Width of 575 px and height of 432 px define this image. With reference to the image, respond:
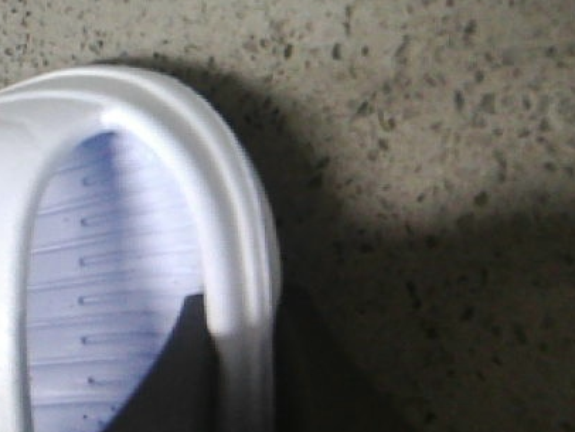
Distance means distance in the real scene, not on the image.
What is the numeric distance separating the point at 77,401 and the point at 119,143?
0.188ft

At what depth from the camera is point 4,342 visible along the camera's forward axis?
116mm

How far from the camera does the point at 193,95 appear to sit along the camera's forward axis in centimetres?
13.0

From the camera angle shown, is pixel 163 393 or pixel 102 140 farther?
pixel 102 140

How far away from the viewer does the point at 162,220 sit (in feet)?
0.463

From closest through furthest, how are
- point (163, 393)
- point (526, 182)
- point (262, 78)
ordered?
point (163, 393) → point (526, 182) → point (262, 78)

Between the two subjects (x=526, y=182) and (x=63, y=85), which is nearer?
(x=526, y=182)

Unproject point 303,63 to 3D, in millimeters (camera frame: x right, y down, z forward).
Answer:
(3, -30, 133)

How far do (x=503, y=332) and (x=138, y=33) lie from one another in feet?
0.324

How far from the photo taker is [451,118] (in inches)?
4.71

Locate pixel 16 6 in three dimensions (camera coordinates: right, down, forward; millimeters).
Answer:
(-71, -55, 175)

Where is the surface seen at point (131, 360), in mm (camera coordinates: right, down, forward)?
(-33, 30, 148)

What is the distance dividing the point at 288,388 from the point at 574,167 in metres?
0.058

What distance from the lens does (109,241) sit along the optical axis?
0.482ft

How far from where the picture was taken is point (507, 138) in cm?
11.5

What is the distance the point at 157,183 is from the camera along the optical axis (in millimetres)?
140

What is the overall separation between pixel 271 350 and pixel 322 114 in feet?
0.172

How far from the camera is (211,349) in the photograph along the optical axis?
9.5 centimetres

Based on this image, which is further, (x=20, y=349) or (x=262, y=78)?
(x=262, y=78)

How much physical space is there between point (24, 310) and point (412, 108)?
76 millimetres

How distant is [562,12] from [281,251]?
65mm

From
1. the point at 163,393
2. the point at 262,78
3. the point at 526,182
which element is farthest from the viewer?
the point at 262,78

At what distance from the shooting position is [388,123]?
0.125 meters
